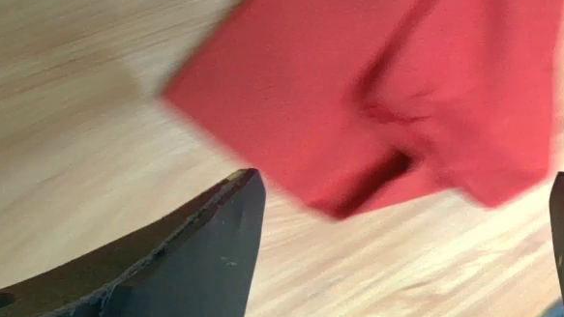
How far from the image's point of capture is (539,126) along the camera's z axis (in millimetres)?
265

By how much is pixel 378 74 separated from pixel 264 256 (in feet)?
0.24

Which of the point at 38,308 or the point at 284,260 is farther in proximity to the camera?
the point at 284,260

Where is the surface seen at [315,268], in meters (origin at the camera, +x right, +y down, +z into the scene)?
(0.014, 0.040, 0.236)

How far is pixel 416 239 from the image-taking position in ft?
0.85

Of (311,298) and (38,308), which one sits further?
(311,298)

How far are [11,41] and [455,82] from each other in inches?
5.73

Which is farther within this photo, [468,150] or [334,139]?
[468,150]

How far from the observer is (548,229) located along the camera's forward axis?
1.037 ft

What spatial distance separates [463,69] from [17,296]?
181 millimetres

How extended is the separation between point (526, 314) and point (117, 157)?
0.848 ft

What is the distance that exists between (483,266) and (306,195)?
0.408ft

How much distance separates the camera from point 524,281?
32.5 cm

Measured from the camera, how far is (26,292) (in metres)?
0.09

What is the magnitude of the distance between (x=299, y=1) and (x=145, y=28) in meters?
0.04

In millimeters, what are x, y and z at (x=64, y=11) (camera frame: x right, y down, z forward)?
(-49, -35, 156)

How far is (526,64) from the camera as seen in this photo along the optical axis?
9.60 inches

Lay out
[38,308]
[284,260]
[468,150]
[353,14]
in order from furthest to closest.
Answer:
[468,150] > [284,260] > [353,14] > [38,308]

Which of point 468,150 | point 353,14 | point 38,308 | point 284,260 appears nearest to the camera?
point 38,308

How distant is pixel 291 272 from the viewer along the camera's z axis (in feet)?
0.76

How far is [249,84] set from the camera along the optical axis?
18.9 centimetres

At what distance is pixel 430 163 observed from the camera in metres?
0.24

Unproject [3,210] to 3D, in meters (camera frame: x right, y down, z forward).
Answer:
(-0.066, 0.012, 0.170)
